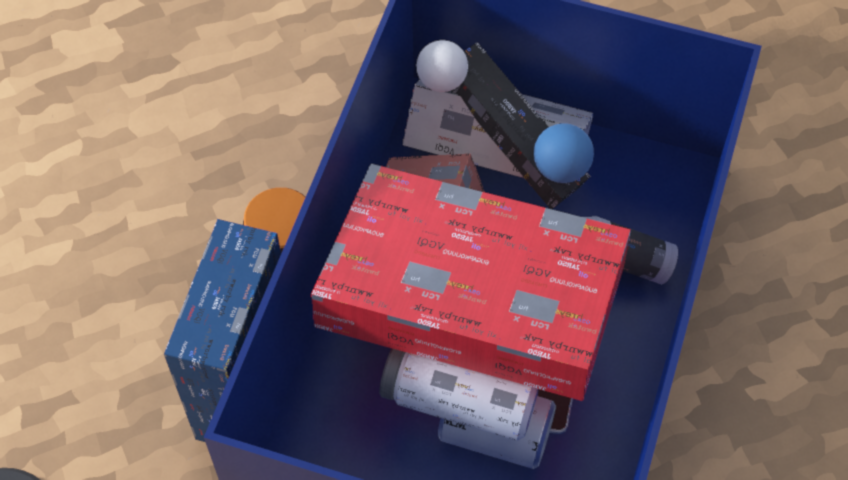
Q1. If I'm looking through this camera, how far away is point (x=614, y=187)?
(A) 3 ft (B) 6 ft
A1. B

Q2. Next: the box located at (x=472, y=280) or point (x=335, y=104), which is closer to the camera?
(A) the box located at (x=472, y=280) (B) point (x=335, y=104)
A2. A

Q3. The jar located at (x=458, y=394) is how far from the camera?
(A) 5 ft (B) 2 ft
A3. A

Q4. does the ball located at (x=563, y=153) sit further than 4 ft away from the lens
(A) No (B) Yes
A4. B

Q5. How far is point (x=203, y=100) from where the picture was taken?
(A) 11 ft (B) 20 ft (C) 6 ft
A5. C

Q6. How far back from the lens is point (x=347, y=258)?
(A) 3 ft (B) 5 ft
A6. B

